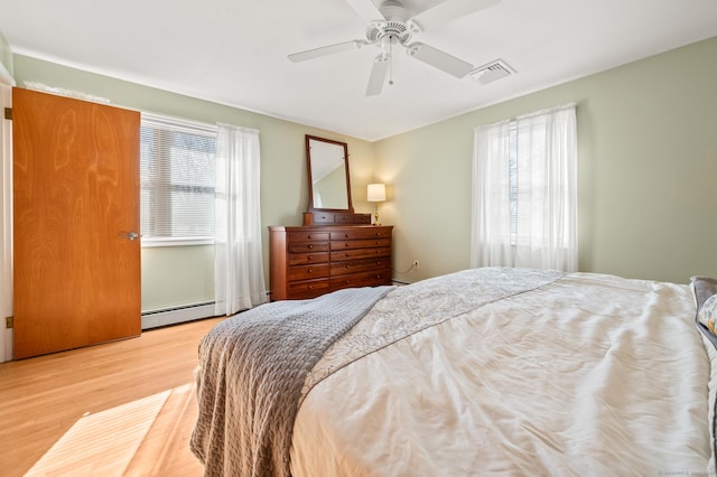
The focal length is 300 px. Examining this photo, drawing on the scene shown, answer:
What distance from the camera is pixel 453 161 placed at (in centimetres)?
383

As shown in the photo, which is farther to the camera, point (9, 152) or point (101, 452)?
point (9, 152)

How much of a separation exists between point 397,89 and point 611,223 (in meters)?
2.34

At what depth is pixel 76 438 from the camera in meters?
1.49

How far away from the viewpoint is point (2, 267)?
2.24 metres

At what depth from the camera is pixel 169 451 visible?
140 centimetres

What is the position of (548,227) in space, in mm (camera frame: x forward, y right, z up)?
(2947, 1862, 104)

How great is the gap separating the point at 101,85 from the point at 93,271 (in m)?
1.70

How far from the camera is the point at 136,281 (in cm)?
279

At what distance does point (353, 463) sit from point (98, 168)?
323cm

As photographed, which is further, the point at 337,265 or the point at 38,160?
the point at 337,265

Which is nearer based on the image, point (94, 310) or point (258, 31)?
point (258, 31)

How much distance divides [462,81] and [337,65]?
3.98ft

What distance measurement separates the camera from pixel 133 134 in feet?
9.08

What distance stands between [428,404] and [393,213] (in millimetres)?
4067

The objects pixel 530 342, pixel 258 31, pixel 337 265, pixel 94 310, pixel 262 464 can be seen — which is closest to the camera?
pixel 262 464

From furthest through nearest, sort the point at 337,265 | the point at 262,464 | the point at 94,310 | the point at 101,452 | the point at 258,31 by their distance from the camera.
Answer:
the point at 337,265
the point at 94,310
the point at 258,31
the point at 101,452
the point at 262,464

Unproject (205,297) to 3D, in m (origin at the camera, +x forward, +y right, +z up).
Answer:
(3.37, -1.71, -0.66)

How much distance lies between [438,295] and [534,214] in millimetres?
2203

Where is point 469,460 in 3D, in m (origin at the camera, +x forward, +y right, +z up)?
(0.48, 0.18, -0.36)

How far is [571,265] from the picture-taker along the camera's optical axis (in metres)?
2.80

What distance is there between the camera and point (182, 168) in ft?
10.5

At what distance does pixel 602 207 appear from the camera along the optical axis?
2.72 m
